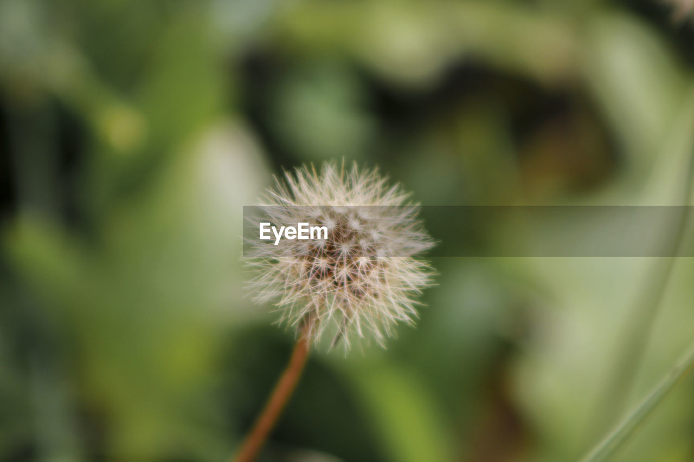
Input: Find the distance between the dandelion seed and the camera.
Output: approx. 13.7 cm
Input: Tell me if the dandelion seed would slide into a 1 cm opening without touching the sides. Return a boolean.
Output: false
